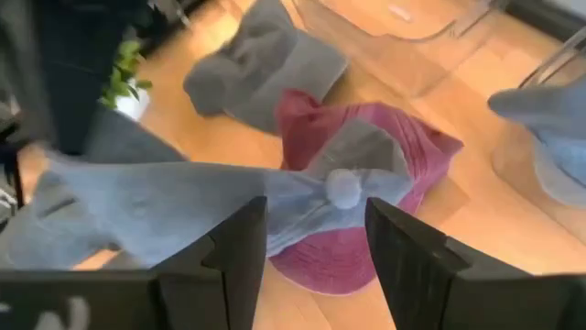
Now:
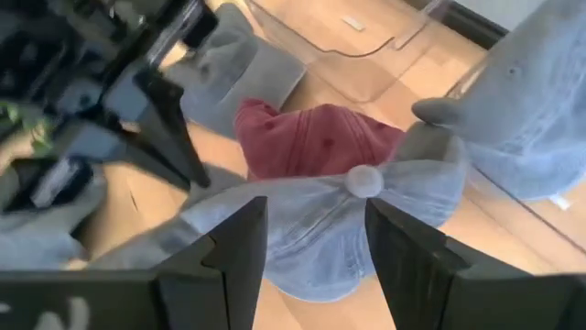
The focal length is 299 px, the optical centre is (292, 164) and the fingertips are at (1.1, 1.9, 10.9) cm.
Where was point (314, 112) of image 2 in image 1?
[357, 106]
